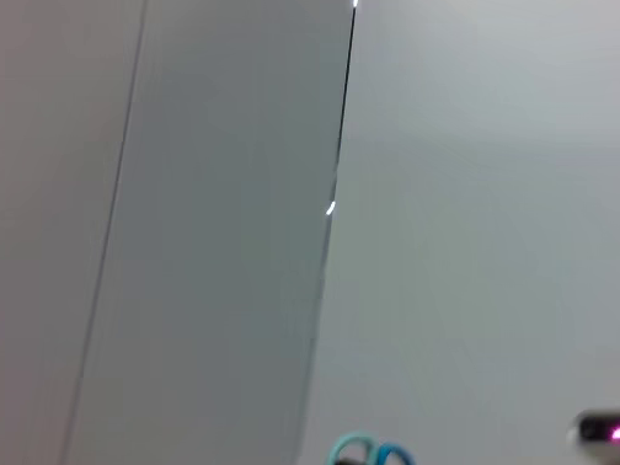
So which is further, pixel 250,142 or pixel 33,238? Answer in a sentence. Looking at pixel 250,142 and pixel 33,238, the one further back is pixel 250,142.
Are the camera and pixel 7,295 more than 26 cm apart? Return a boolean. True
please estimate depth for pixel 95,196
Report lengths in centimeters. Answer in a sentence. The range from the camera to pixel 95,196 is 55.2 cm.
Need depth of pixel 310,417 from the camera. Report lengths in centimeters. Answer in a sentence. The distance from the camera to pixel 310,417 is 91.1 cm.
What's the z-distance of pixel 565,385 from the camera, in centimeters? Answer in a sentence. From where the picture was taken, pixel 565,385 is about 82.7 cm away.
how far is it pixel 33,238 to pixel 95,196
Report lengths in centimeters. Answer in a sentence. Pixel 33,238 and pixel 95,196 are 6.5 cm apart.
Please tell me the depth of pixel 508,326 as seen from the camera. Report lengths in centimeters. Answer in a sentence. Along the camera's viewing axis, pixel 508,326 is 86.1 cm out.
